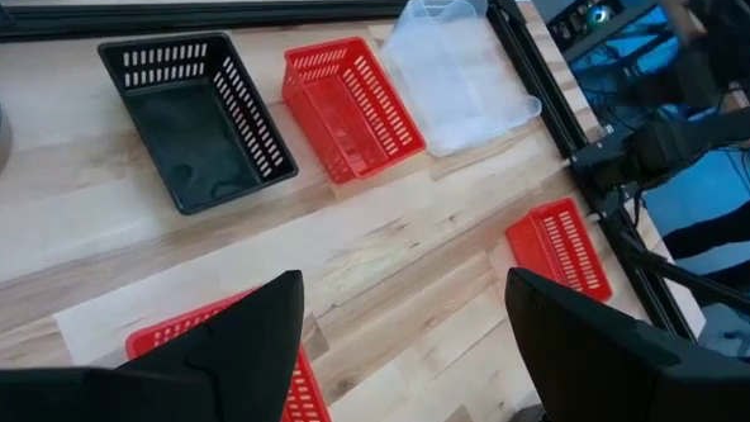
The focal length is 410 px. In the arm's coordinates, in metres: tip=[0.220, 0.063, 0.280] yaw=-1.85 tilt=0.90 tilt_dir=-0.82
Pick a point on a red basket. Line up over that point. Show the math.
Red basket: pixel (342, 100)
Spot straight below the gripper: (190, 352)
Gap right in the image: about 0.130 m
Gap up in the image: about 0.301 m
Image right, in the arm's axes = (cos(yaw), sin(yaw)) = (cos(-1.85), sin(-1.85)) = (-0.276, -0.961)
Image up, in the arm's axes = (-sin(yaw), cos(yaw)) = (0.961, -0.276)
Move = gap right * image right + gap up * image up = 0.130 * (-0.276, -0.961) + 0.301 * (0.961, -0.276) = (0.253, -0.208) m
New position = tip + move = (0.220, 0.063) + (0.253, -0.208) = (0.473, -0.145) m
Distance to move = sqrt(0.253^2 + (-0.208)^2) = 0.328 m
Lined up to begin with (within 0.02 m)? 0.328 >= 0.02, so no
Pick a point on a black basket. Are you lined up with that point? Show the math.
Black basket: pixel (184, 85)
Spot straight below the gripper: (190, 352)
Gap right in the image: about -0.045 m
Gap up in the image: about 0.251 m
Image right, in the arm's axes = (cos(yaw), sin(yaw)) = (cos(-1.85), sin(-1.85)) = (-0.276, -0.961)
Image up, in the arm's axes = (-sin(yaw), cos(yaw)) = (0.961, -0.276)
Move = gap right * image right + gap up * image up = -0.045 * (-0.276, -0.961) + 0.251 * (0.961, -0.276) = (0.254, -0.026) m
New position = tip + move = (0.220, 0.063) + (0.254, -0.026) = (0.474, 0.037) m
Distance to move = sqrt(0.254^2 + (-0.026)^2) = 0.255 m
Lined up (within 0.02 m)? 0.255 >= 0.02, so no
